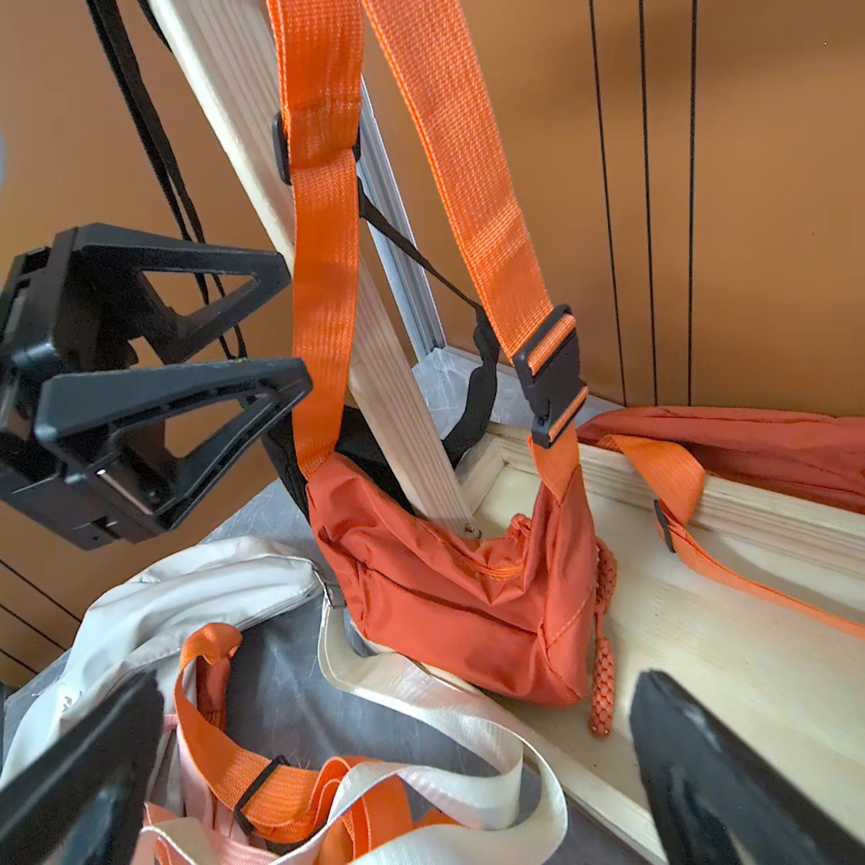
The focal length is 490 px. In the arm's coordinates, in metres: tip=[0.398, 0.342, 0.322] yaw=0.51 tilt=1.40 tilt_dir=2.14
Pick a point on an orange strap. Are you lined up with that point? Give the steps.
Orange strap: pixel (664, 463)
Where the gripper would land if it went straight down: below the picture
Offset right in the picture ≈ 0.146 m
Offset up in the picture ≈ 0.244 m
Picture right, in the arm's axes = (cos(yaw), sin(yaw)) = (cos(0.51), sin(0.51)) = (0.873, 0.488)
Picture up, in the arm's axes = (-sin(yaw), cos(yaw)) = (-0.488, 0.873)
Move = offset right × picture right + offset up × picture up = 0.146 × (0.873, 0.488) + 0.244 × (-0.488, 0.873) = (0.008, 0.284) m
New position = tip + move = (0.398, 0.342) + (0.008, 0.284) = (0.406, 0.626) m
Length of the move = √(0.008² + 0.284²) = 0.284 m
Lined up (within 0.02 m)? 0.284 ≥ 0.02, so no
